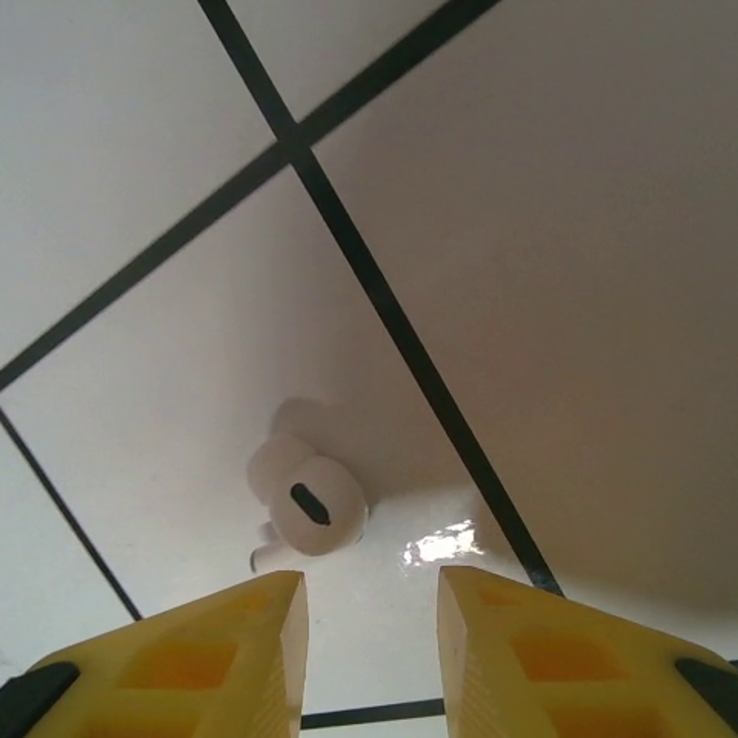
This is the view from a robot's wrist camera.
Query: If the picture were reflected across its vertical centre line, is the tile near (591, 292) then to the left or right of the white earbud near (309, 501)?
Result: left
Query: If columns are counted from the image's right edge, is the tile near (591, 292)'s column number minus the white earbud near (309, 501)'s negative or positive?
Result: negative
